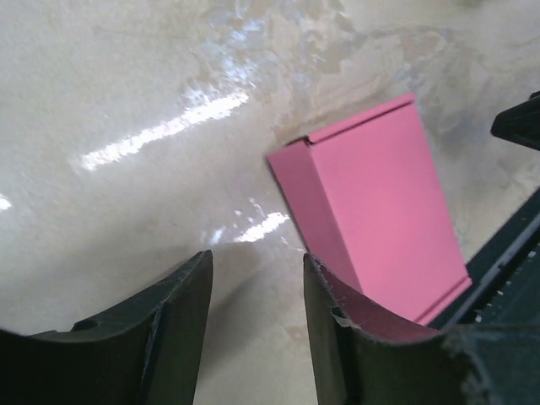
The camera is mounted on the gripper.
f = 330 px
Question: Am I to the right of the pink-red card paper box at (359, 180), meaning I should slide left?
Answer: nope

Question: 87 millimeters forward along the gripper axis — would that still leave it short of the pink-red card paper box?
Answer: nope

